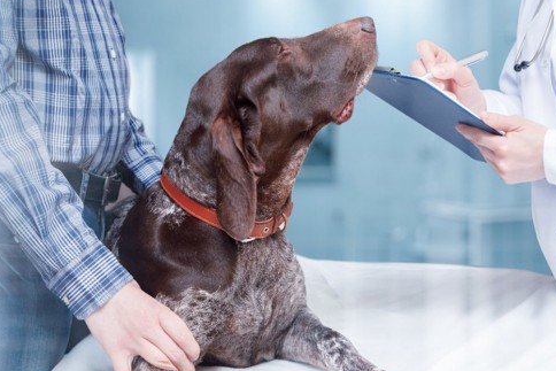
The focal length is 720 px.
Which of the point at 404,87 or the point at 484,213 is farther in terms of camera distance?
the point at 484,213

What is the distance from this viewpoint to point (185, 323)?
1.19m

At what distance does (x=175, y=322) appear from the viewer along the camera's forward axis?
108cm

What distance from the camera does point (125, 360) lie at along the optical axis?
1.06 metres

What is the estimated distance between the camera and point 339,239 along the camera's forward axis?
214 centimetres

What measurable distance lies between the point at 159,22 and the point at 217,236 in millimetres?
905

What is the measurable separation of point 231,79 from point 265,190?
8.2 inches

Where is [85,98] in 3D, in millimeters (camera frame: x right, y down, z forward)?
(-342, -155, 1256)

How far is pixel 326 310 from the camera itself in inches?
62.1

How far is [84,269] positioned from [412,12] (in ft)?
4.56

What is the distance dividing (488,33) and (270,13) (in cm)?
60

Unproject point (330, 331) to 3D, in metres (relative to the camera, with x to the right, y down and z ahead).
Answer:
(0.10, 0.27, 1.37)

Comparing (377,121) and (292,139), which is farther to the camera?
(377,121)

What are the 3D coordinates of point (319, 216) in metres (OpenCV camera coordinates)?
(0.12, 0.09, 2.03)

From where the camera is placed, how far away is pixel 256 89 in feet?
4.01

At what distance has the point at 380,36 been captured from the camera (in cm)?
201

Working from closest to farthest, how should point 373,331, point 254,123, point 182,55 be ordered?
1. point 254,123
2. point 373,331
3. point 182,55

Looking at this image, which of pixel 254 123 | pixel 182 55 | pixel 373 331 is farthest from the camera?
pixel 182 55

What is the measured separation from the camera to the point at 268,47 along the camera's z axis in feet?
4.10

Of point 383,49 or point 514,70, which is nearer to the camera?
point 514,70

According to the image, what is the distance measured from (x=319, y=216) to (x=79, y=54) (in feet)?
3.17

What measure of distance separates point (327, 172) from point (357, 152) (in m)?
0.15

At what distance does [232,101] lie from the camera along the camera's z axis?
1.21 meters
